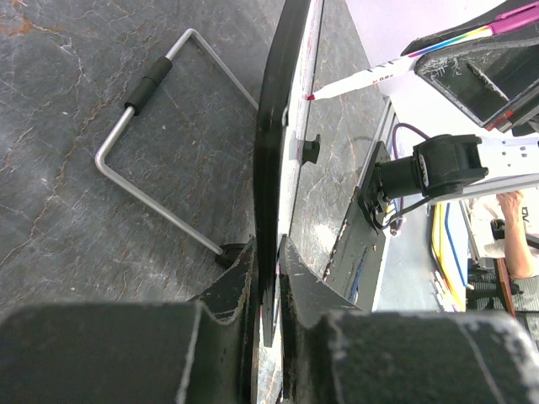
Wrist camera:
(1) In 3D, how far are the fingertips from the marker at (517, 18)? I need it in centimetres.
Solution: About 22.1 cm straight-line.
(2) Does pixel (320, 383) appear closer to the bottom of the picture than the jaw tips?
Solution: Yes.
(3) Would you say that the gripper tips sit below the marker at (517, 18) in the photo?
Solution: Yes.
